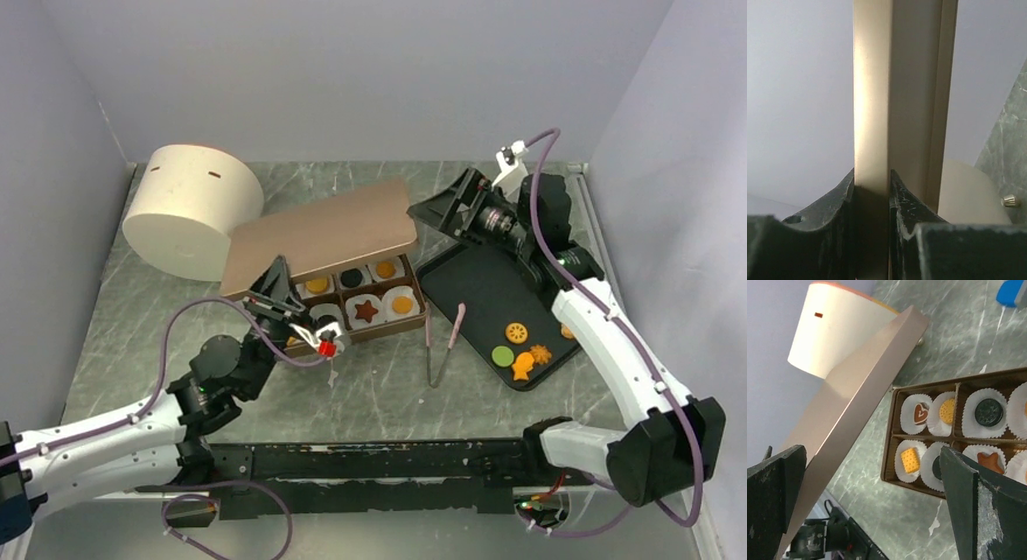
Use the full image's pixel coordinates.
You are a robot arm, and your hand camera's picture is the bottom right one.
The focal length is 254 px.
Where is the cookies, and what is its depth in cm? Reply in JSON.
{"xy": [988, 412], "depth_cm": 40.9}
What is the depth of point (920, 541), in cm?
48.0
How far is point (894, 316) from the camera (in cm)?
48.8
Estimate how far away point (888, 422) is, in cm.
53.5
